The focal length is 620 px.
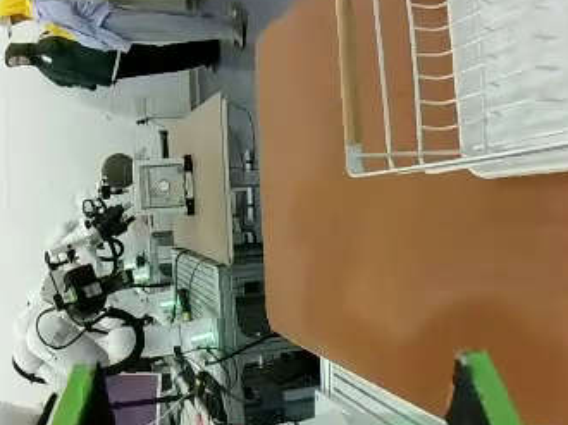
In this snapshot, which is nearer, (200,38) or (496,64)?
(496,64)

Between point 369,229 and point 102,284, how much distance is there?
23.10 inches

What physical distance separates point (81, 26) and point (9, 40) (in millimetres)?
1070

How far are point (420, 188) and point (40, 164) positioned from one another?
16.429 feet

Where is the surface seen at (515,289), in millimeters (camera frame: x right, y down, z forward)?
(212, 71, 543)

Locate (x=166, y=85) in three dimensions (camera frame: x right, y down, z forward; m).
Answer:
(-1.113, -1.204, 5.739)

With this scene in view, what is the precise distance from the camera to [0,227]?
495.2 cm

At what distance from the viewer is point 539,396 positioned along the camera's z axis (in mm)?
507

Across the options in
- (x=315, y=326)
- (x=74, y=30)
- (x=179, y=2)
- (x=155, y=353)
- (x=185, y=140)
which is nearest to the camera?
(x=315, y=326)

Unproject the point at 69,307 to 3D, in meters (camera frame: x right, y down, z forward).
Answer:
(-0.409, 0.180, 1.134)

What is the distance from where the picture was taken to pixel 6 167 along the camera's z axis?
5006mm

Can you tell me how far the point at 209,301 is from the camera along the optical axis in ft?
7.446

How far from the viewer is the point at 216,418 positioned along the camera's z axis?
2173 millimetres

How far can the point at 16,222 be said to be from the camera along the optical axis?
5.017 m

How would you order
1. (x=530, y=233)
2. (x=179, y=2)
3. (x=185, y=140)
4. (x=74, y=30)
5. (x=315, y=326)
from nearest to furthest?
(x=530, y=233) < (x=315, y=326) < (x=185, y=140) < (x=74, y=30) < (x=179, y=2)

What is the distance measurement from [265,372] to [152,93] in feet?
12.791

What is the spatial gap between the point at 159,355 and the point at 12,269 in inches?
132.81

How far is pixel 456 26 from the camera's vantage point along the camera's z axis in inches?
24.33

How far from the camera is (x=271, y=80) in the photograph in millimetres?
1192

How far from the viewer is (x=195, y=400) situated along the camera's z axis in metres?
2.458

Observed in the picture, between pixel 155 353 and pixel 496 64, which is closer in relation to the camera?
pixel 496 64

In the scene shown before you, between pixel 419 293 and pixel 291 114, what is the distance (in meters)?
0.484

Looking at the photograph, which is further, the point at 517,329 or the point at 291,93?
the point at 291,93
